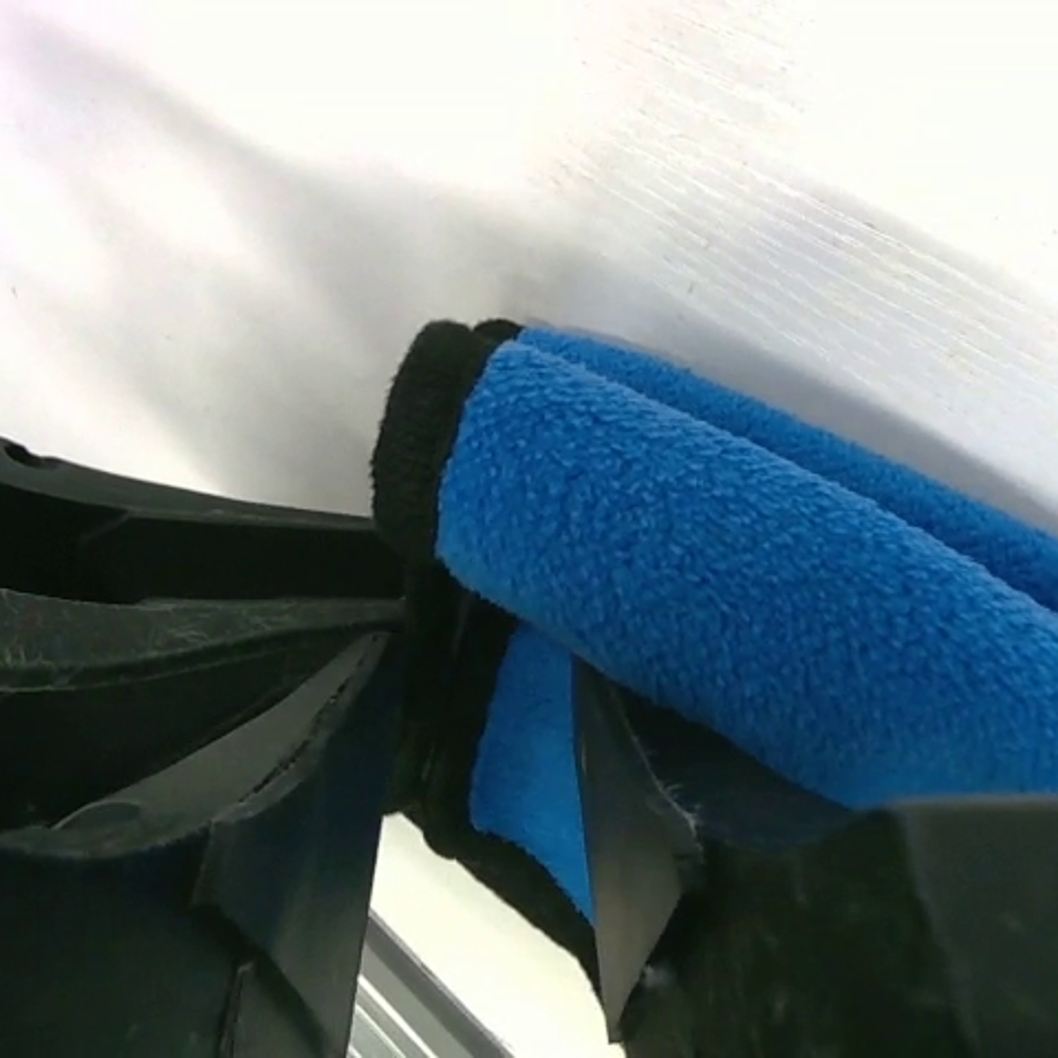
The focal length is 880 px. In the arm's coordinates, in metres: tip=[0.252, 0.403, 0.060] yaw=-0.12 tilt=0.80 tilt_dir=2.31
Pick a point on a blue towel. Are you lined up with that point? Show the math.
Blue towel: pixel (796, 598)
Where the gripper would land, going straight down: (581, 586)
Error right in the picture ≈ 0.058 m
Error up in the picture ≈ 0.034 m
Picture right, in the arm's axes = (cos(yaw), sin(yaw)) = (cos(-0.12), sin(-0.12)) = (0.993, -0.120)
Picture up, in the arm's axes = (-sin(yaw), cos(yaw)) = (0.120, 0.993)
Move = error right × picture right + error up × picture up = 0.058 × (0.993, -0.120) + 0.034 × (0.120, 0.993) = (0.062, 0.027) m
Goal = tip + move = (0.252, 0.403) + (0.062, 0.027) = (0.314, 0.430) m
Length of the move = √(0.062² + 0.027²) = 0.068 m
Lined up (within 0.02 m)? 0.068 ≥ 0.02, so no
